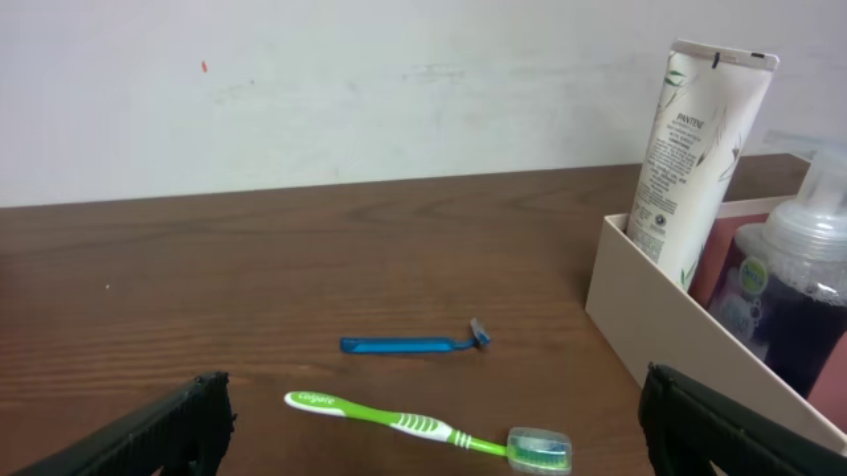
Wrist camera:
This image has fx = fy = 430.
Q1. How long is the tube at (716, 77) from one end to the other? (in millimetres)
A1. Approximately 128 mm.

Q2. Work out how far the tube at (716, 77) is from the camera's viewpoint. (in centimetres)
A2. It's roughly 23.5 cm from the lens.

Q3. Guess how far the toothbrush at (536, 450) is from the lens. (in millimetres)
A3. Around 247 mm.

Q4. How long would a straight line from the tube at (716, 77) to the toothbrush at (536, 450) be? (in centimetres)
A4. The distance is about 23.3 cm.

